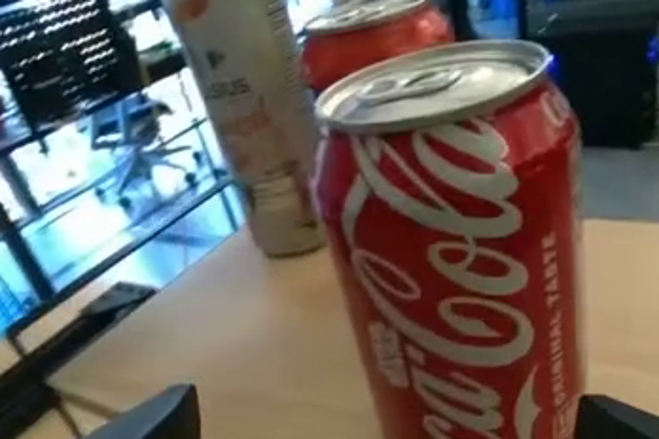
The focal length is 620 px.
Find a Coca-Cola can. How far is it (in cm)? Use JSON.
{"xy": [457, 271], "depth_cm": 13.7}
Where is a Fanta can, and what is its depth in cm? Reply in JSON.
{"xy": [372, 23], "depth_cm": 23.0}
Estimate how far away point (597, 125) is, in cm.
272.6
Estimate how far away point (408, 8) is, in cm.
23.3
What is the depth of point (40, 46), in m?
1.879
